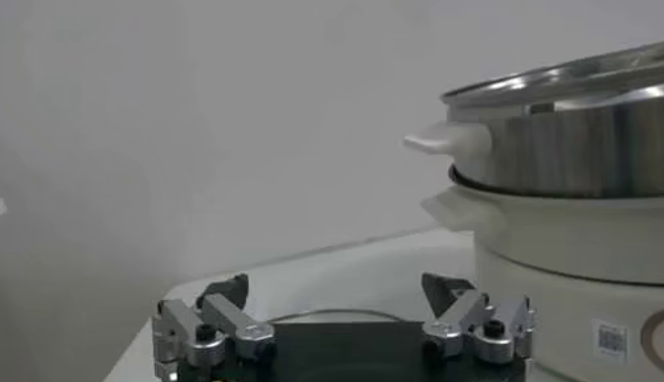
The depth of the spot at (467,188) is 0.34 metres.
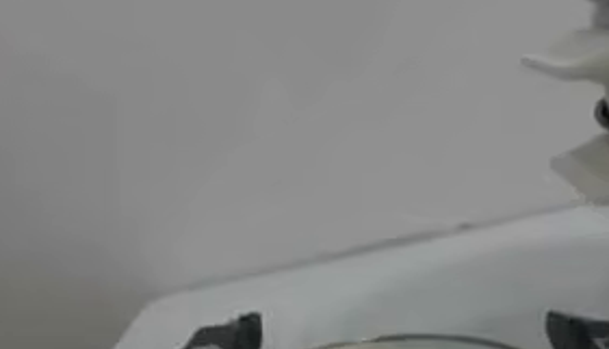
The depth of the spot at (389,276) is 0.64 metres.
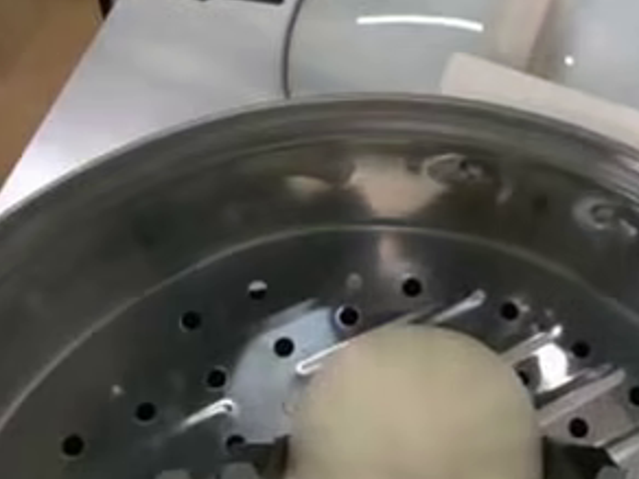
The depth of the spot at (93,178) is 0.19 metres.
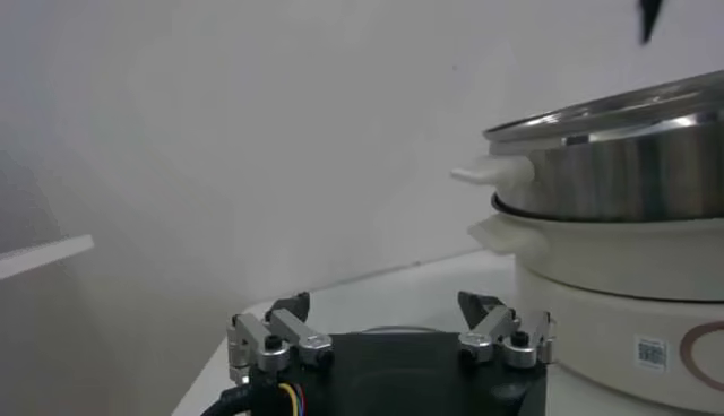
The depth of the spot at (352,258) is 0.69 metres.
